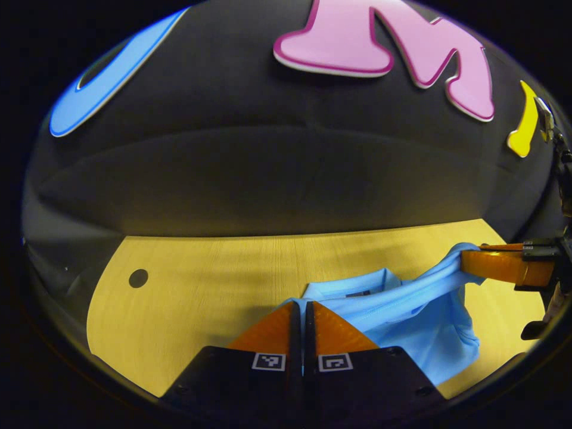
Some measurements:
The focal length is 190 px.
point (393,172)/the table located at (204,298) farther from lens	table located at (204,298)
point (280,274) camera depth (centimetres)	30.1
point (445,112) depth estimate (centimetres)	14.1
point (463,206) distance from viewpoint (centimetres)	29.2
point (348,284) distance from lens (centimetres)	27.5
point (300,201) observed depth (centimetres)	27.0
